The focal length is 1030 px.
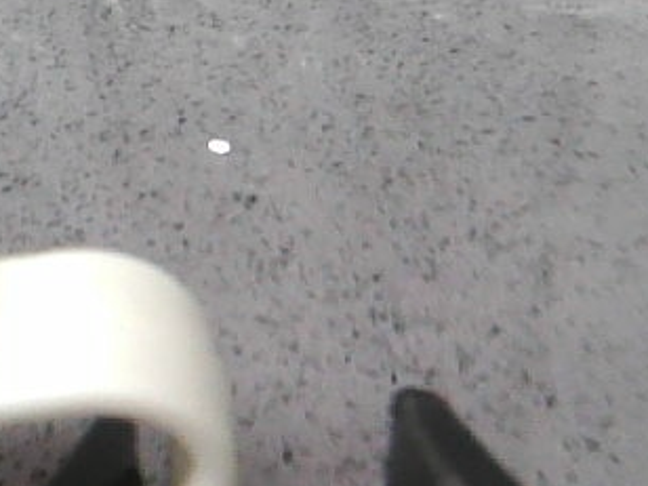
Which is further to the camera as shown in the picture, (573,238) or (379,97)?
(379,97)

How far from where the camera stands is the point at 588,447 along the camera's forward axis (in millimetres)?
182

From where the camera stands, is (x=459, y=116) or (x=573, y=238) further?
(x=459, y=116)

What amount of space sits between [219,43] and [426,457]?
0.213 m

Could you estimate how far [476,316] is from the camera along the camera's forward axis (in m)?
0.207

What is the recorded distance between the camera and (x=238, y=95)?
270mm

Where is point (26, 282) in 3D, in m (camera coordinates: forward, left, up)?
(0.086, 0.025, -0.003)

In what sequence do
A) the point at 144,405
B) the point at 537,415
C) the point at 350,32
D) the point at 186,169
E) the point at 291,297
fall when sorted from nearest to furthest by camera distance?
the point at 144,405 < the point at 537,415 < the point at 291,297 < the point at 186,169 < the point at 350,32

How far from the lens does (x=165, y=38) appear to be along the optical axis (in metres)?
0.294

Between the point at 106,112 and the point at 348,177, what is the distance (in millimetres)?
68

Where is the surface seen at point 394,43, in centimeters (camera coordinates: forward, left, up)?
(29.3, -2.0, 5.7)

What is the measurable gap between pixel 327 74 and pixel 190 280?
0.090m

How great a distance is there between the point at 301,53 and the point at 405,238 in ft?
0.278

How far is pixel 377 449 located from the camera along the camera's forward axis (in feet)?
0.593

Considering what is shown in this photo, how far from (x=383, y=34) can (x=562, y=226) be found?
94 millimetres

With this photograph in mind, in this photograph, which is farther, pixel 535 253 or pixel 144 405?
pixel 535 253

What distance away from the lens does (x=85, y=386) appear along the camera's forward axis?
0.077 meters

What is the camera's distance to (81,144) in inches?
9.92

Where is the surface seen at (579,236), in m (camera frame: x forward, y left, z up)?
(0.226, -0.054, 0.002)

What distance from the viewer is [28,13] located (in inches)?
12.04

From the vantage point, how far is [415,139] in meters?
0.254

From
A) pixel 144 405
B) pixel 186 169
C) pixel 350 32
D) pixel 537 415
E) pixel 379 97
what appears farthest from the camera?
pixel 350 32

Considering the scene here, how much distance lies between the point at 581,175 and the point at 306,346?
0.084m
